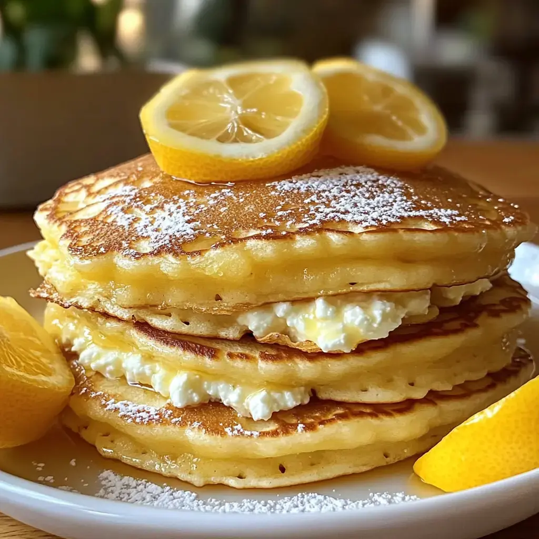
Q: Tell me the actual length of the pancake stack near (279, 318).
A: 5.2 in.
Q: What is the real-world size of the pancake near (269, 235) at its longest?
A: 5.4 in.
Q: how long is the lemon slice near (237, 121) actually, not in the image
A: 2.2 in.
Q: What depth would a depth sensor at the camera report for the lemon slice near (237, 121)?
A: 12.2 in.
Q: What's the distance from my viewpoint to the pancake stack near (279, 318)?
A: 10.9 in.
